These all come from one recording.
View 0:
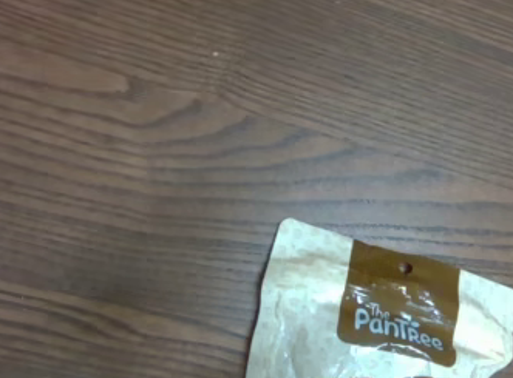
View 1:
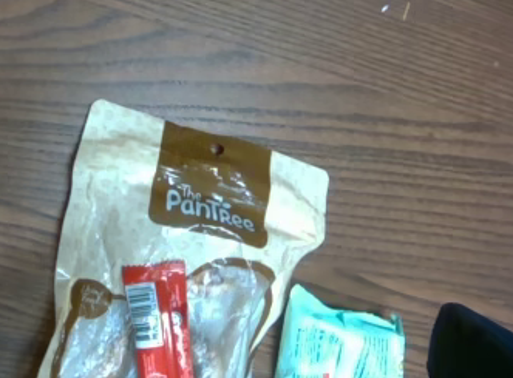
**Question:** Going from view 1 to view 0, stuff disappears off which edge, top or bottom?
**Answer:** bottom

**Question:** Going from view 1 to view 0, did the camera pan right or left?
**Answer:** left

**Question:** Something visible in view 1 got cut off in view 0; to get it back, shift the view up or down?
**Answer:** down

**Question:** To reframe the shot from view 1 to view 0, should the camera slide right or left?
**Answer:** left

